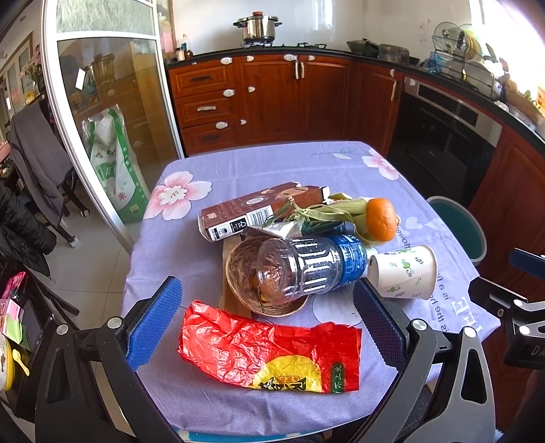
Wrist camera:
camera-nearest of the wicker bowl @ x=237, y=273 and the red plastic wrapper @ x=272, y=352 = red plastic wrapper
the purple flowered tablecloth @ x=272, y=163 depth from viewpoint (millimetres) = 488
real distance the red plastic wrapper @ x=272, y=352 to the spot at pixel x=155, y=202 (millimetres) = 366
camera range to the spot at pixel x=181, y=58 (millimetres) = 1050
farther of the foil wrapper @ x=289, y=228 and the spot at pixel x=129, y=237 = spot at pixel x=129, y=237
more remote of the spot at pixel x=350, y=227 and the spot at pixel x=374, y=187 = spot at pixel x=374, y=187
direct distance the wicker bowl @ x=237, y=273–the brown carton @ x=261, y=211 (millimetres) = 86
3D dist the foil wrapper @ x=289, y=228 to the spot at pixel x=322, y=121 (millimetres) = 1440
